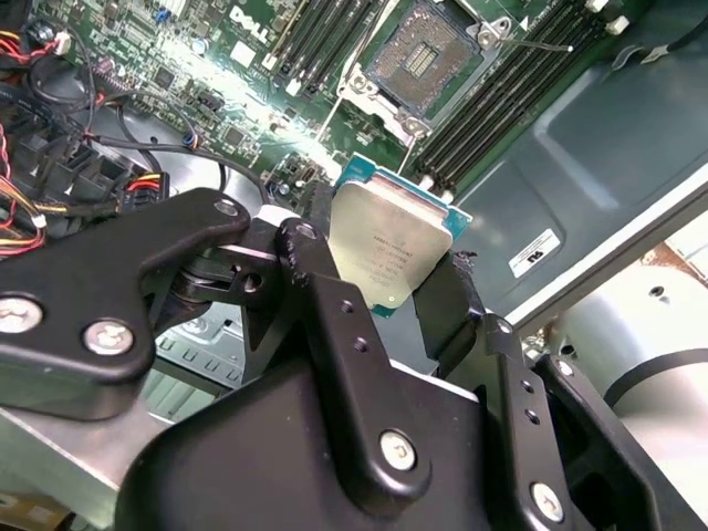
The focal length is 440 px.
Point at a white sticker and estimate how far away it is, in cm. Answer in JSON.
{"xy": [547, 242], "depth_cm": 23.7}
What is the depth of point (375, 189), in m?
0.137
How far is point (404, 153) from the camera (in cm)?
32.4
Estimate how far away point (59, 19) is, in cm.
27.4
